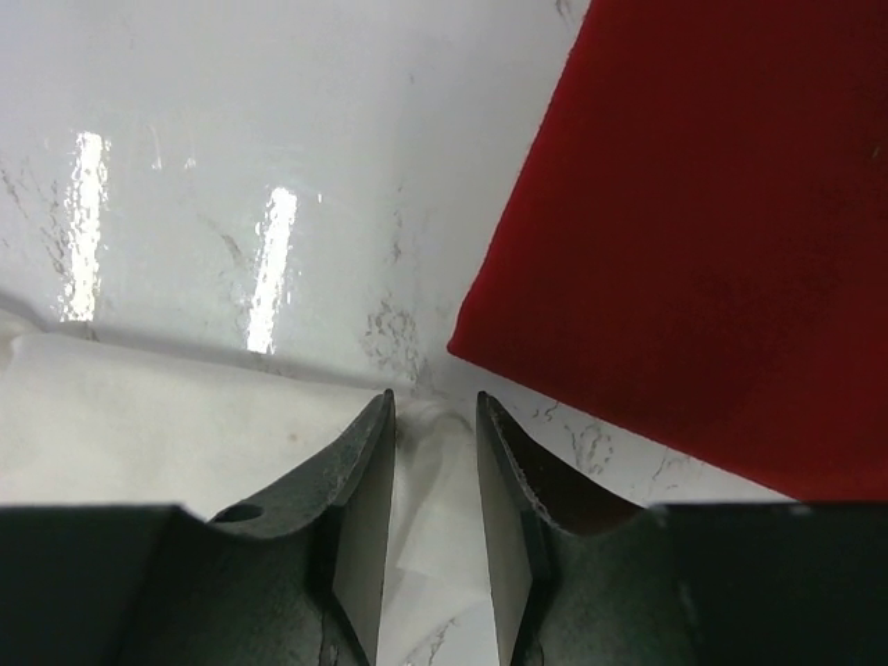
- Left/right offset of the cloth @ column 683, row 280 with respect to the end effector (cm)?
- right: 5.4 cm
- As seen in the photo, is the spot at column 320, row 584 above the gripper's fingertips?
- no
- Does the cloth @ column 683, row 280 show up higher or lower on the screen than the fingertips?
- higher
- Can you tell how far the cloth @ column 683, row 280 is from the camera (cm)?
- around 11.7 cm
